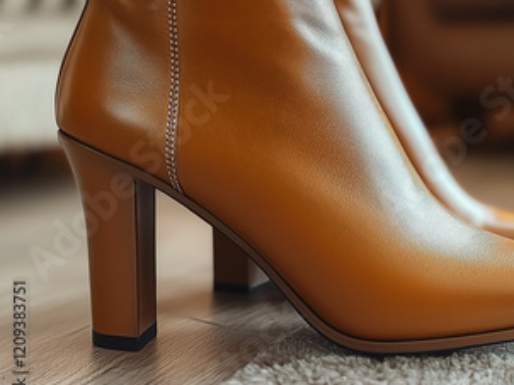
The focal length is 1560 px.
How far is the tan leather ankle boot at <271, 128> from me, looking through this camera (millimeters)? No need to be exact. 623
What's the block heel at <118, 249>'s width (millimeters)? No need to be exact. 27
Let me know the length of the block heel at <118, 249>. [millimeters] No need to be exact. 80
